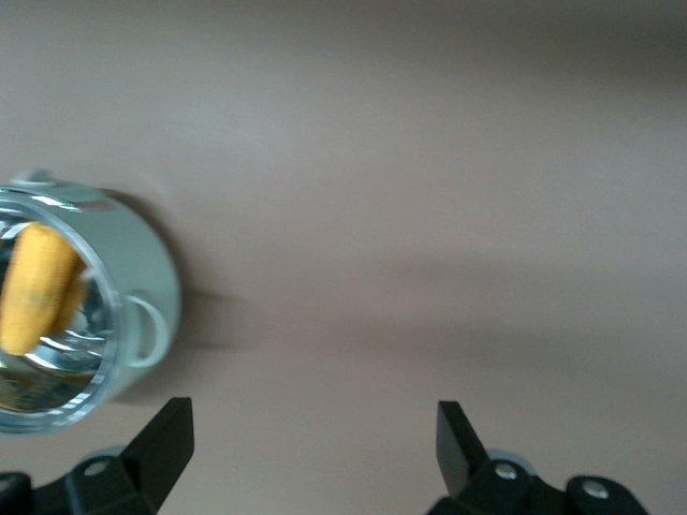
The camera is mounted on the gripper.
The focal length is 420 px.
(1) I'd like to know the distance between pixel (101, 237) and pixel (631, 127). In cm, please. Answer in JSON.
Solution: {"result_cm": 55.7}
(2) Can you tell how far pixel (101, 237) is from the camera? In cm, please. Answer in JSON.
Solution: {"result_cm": 39.3}
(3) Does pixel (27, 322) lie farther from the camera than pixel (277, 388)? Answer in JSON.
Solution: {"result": false}
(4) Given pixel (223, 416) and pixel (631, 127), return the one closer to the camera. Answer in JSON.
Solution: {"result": "pixel (631, 127)"}
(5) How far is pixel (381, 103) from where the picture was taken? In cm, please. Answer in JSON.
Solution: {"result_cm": 45.9}
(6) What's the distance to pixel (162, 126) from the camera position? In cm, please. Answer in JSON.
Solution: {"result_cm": 48.3}
